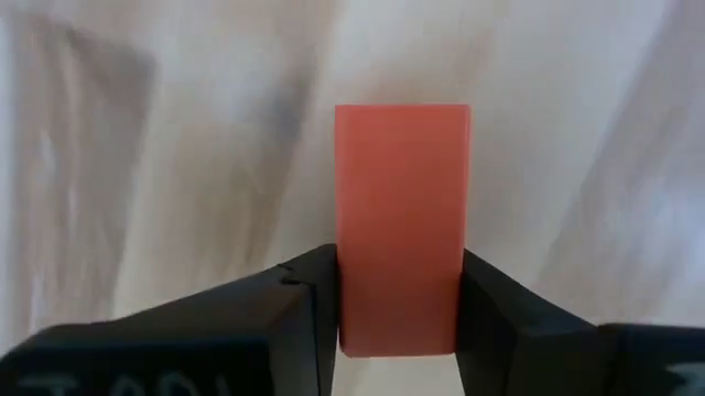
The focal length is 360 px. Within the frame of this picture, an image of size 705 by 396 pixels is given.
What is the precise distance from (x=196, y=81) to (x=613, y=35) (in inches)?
4.76

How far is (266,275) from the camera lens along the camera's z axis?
2.80 inches

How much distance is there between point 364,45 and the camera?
0.10 metres

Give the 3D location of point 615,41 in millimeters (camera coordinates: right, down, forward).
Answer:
(75, -47, 103)

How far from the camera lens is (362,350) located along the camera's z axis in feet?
0.29

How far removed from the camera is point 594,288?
0.399ft

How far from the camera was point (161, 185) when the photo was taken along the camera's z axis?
108 millimetres

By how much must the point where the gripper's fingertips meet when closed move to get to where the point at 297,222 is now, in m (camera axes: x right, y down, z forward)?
(-0.028, -0.012, 0.003)

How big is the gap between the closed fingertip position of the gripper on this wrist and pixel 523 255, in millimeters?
46

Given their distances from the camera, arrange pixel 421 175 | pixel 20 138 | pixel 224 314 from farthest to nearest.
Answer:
pixel 20 138 > pixel 421 175 > pixel 224 314

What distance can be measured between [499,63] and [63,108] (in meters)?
0.13

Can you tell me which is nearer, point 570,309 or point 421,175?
point 421,175

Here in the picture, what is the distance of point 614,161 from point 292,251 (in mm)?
106

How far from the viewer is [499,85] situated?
0.10 metres

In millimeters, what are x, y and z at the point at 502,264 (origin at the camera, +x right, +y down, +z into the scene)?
(49, 21, 118)

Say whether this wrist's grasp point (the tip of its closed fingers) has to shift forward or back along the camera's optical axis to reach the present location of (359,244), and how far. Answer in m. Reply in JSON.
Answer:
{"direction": "back", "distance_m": 0.025}

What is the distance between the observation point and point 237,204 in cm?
11.1

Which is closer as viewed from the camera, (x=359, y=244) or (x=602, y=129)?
(x=359, y=244)

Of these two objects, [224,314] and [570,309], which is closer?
[224,314]

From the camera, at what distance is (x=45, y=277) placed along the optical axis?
11.4 cm

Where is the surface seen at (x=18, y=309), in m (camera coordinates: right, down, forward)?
(-0.111, 0.036, 0.117)

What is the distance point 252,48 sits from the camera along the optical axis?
3.94 inches

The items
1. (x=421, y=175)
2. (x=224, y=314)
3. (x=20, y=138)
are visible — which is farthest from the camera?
(x=20, y=138)

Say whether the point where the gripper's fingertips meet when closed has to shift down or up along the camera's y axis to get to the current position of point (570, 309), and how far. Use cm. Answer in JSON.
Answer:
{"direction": "down", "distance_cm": 1.9}

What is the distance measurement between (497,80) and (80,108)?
0.399ft

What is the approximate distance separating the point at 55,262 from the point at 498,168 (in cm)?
14.4
